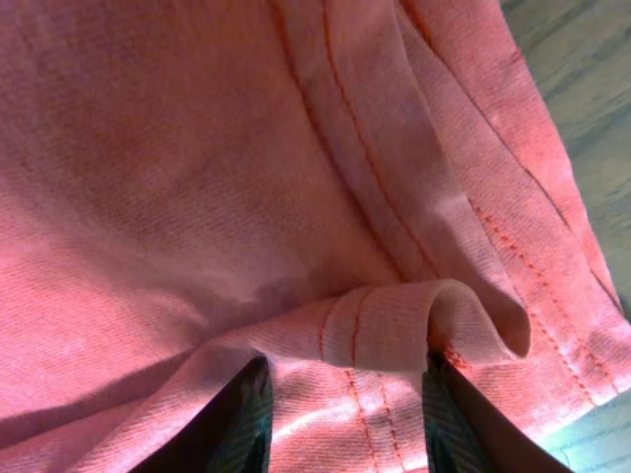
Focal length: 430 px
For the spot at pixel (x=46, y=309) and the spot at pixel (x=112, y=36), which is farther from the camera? the spot at pixel (x=46, y=309)
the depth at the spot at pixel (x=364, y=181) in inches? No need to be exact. 3 inches
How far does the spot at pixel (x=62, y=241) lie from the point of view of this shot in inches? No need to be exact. 3 inches
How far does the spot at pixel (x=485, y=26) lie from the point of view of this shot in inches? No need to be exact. 3 inches
